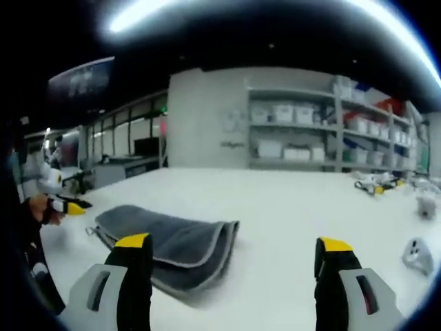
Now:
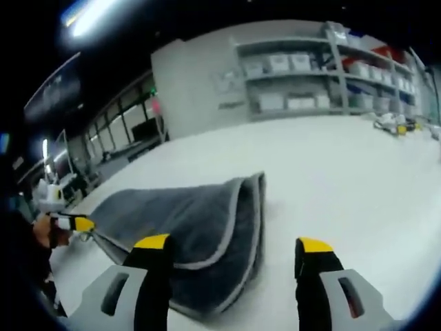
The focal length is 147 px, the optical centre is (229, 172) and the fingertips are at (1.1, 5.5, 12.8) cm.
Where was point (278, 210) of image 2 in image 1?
[246, 247]
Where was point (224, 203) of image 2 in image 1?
[210, 234]
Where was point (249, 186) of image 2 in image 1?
[226, 228]
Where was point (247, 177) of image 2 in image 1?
[227, 222]
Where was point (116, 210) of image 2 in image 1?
[123, 222]
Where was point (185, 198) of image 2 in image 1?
[183, 226]
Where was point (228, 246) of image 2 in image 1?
[208, 260]
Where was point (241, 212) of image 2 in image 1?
[219, 242]
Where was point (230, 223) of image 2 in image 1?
[211, 247]
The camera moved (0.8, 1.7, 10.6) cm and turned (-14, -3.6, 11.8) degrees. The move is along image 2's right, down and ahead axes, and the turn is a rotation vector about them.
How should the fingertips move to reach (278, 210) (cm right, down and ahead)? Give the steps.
Same point in image 1: (246, 247)
Lens distortion: too large to triangulate
Estimated depth ≈ 19.0 cm
Right of the camera ≈ 6.7 cm
Down from the camera ≈ 5.3 cm
Offset = (right, down, depth) − fingertips = (6.7, 5.3, 19.0) − (1.1, 5.5, 12.8) = (5.6, -0.2, 6.2) cm
Between the fingers? no
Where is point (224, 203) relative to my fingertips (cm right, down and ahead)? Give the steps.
Same point in image 1: (210, 234)
Lens distortion: small
Without the rotation = (210, 234) rotated by (14, 3.6, -11.8) degrees = (229, 196)
Parallax in y = 196 − 203 = -7 px, too small to triangulate
Estimated depth ≈ 15.7 cm
Right of the camera = (x − centre x) × depth ÷ focal length = (224 − 229) × 15.7 ÷ 147 = -0.5 cm
Down from the camera = (y − centre y) × depth ÷ focal length = (203 − 172) × 15.7 ÷ 147 = 3.3 cm
Offset = (right, down, depth) − fingertips = (-0.5, 3.3, 15.7) − (1.1, 5.5, 12.8) = (-1.6, -2.2, 2.9) cm
Between the fingers? no
